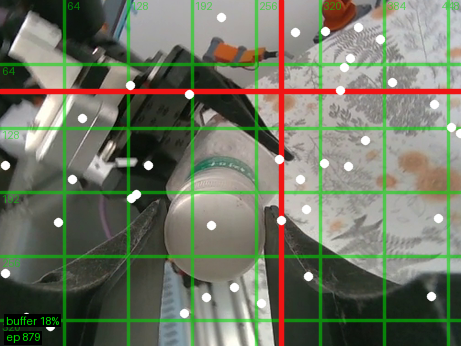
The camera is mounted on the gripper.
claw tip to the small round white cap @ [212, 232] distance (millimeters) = 16
